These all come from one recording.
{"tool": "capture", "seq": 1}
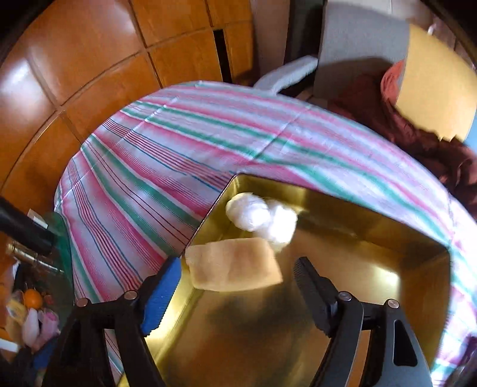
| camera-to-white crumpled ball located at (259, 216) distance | 16.1cm |
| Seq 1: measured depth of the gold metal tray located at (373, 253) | 16.1cm |
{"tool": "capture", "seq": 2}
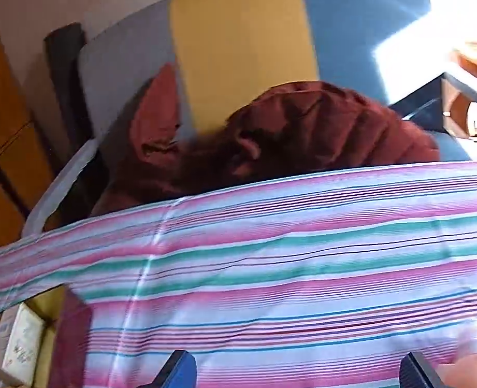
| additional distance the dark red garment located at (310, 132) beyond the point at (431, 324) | 33.5cm |
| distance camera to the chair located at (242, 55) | 85.2cm |
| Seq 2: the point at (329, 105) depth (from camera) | 53.2cm |
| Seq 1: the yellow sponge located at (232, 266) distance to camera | 13.1cm |
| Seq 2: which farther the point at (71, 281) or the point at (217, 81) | the point at (217, 81) |
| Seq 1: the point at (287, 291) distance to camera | 16.1cm |
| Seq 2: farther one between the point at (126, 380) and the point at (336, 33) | the point at (336, 33) |
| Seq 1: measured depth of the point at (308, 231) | 18.8cm |
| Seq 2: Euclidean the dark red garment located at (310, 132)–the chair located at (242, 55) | 42.8cm |
